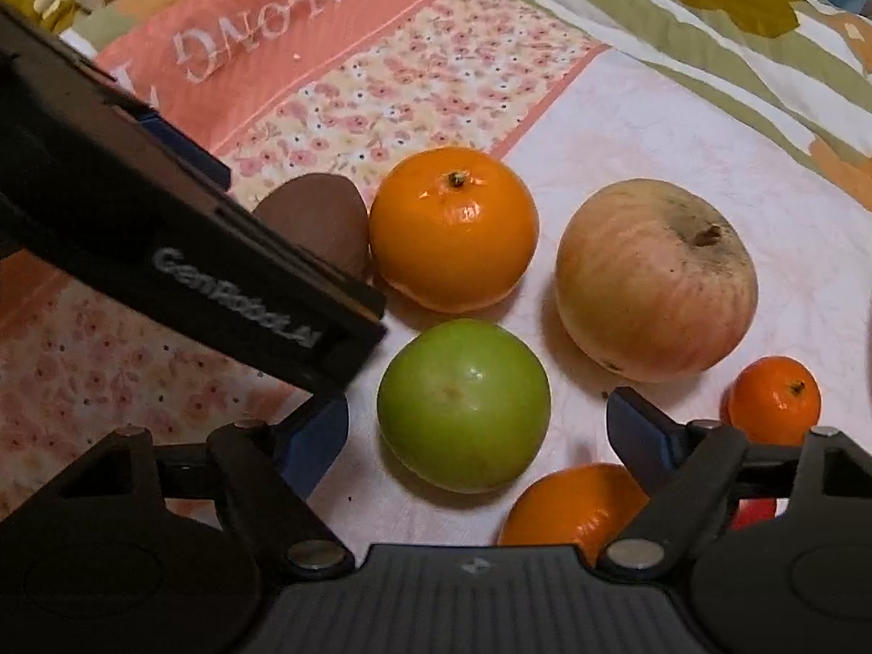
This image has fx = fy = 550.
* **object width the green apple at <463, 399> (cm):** 5
